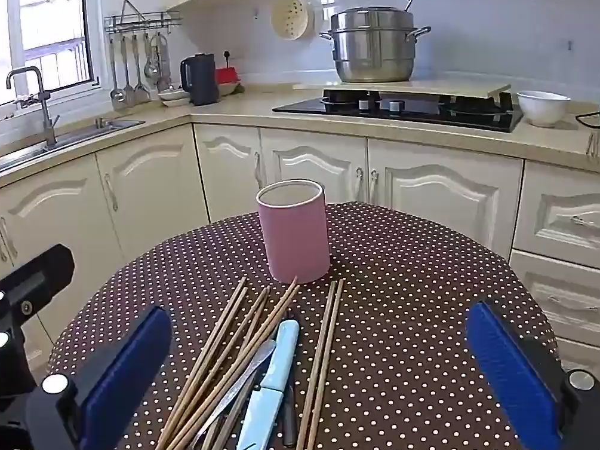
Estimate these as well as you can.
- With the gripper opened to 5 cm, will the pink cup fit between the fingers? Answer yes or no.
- No
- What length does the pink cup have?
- 13.3 cm
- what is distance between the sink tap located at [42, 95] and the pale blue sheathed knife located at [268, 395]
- 160.8 cm
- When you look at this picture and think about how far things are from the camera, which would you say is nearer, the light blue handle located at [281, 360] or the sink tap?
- The light blue handle
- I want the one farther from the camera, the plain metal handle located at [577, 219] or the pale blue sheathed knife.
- The plain metal handle
